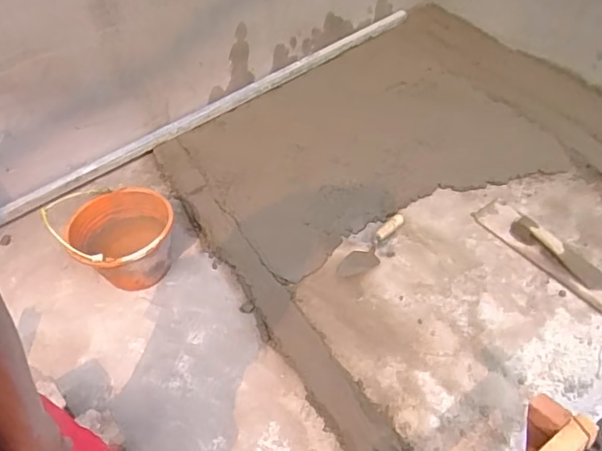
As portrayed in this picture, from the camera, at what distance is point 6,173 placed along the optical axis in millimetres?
1484

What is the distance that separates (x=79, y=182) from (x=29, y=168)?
0.165 m

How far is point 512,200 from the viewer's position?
5.099ft

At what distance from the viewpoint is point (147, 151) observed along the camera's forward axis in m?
1.741

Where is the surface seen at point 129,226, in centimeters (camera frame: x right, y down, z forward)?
(-50.0, 0.4, 142.1)

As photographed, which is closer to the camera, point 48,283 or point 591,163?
point 48,283

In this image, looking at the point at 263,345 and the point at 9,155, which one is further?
the point at 9,155

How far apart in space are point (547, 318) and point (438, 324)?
0.273m

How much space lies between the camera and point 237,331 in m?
1.315

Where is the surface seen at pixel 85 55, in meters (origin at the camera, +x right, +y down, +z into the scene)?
(-0.640, -0.504, 1.445)

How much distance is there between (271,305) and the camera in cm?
134.9

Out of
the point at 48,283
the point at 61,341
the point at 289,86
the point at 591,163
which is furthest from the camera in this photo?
the point at 289,86

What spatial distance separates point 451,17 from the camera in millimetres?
2008

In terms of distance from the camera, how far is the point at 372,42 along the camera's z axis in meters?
2.002

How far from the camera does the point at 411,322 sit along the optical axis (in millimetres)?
1333

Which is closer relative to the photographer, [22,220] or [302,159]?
[22,220]

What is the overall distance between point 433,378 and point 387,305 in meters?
0.227

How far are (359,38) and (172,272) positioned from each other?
1207 mm

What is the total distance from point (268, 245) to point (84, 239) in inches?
21.13

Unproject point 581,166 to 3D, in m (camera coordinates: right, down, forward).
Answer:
(0.900, -0.190, 1.637)

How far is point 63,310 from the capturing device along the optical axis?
1398 millimetres

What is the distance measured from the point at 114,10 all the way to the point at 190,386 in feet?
3.529

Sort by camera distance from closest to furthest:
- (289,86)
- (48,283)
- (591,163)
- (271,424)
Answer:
(271,424), (48,283), (591,163), (289,86)
